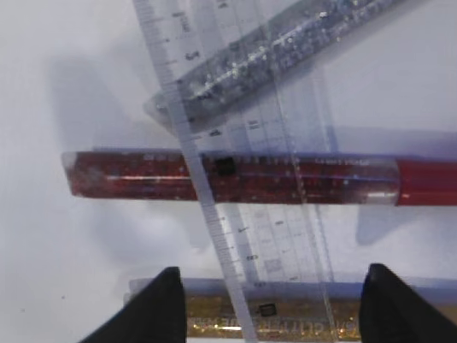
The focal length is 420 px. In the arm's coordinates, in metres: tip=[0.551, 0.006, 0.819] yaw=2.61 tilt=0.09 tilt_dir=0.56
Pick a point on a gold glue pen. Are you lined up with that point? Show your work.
Gold glue pen: pixel (341, 322)
Where the gripper would land: (272, 240)
Offset right in the picture ≈ 0.023 m
Offset up in the picture ≈ -0.028 m
Picture right, in the arm's axes = (cos(yaw), sin(yaw)) = (cos(2.61), sin(2.61)) = (-0.862, 0.507)
Picture up, in the arm's axes = (-sin(yaw), cos(yaw)) = (-0.507, -0.862)
Move = offset right · picture right + offset up · picture up = 0.023 · (-0.862, 0.507) + (-0.028) · (-0.507, -0.862) = (-0.006, 0.036) m
New position = tip + move = (0.551, 0.006) + (-0.006, 0.036) = (0.545, 0.042) m
Length of the move = √((-0.006)² + 0.036²) = 0.036 m
Lined up (within 0.02 m)? 0.036 ≥ 0.02, so no
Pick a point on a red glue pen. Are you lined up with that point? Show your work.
Red glue pen: pixel (281, 178)
Where the gripper would land: (272, 240)
Offset right in the picture ≈ 0.002 m
Offset up in the picture ≈ 0.024 m
Picture right, in the arm's axes = (cos(yaw), sin(yaw)) = (cos(2.61), sin(2.61)) = (-0.862, 0.507)
Picture up, in the arm's axes = (-sin(yaw), cos(yaw)) = (-0.507, -0.862)
Move = offset right · picture right + offset up · picture up = 0.002 · (-0.862, 0.507) + 0.024 · (-0.507, -0.862) = (-0.014, -0.020) m
New position = tip + move = (0.551, 0.006) + (-0.014, -0.020) = (0.537, -0.014) m
Length of the move = √((-0.014)² + (-0.020)²) = 0.024 m
Lined up (within 0.02 m)? 0.024 ≥ 0.02, so no
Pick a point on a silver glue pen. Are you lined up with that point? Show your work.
Silver glue pen: pixel (281, 48)
Where the gripper would land: (272, 240)
Offset right in the picture ≈ 0.002 m
Offset up in the picture ≈ 0.060 m
Picture right, in the arm's axes = (cos(yaw), sin(yaw)) = (cos(2.61), sin(2.61)) = (-0.862, 0.507)
Picture up, in the arm's axes = (-sin(yaw), cos(yaw)) = (-0.507, -0.862)
Move = offset right · picture right + offset up · picture up = 0.002 · (-0.862, 0.507) + 0.060 · (-0.507, -0.862) = (-0.032, -0.051) m
New position = tip + move = (0.551, 0.006) + (-0.032, -0.051) = (0.519, -0.045) m
Length of the move = √((-0.032)² + (-0.051)²) = 0.060 m
Lined up (within 0.02 m)? 0.060 ≥ 0.02, so no
